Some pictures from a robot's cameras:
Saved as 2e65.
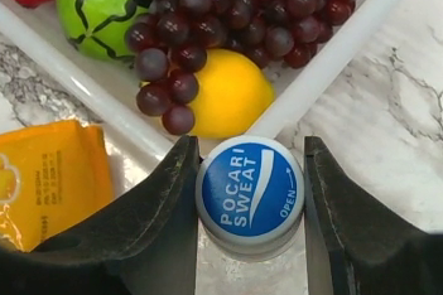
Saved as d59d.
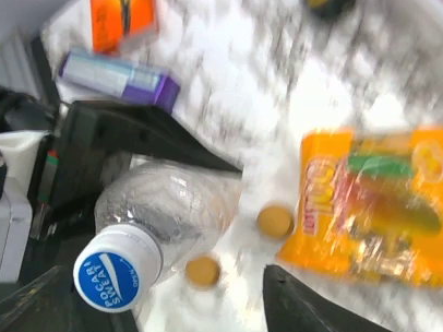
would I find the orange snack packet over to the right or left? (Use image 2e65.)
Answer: left
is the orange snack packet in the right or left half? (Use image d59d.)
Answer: right
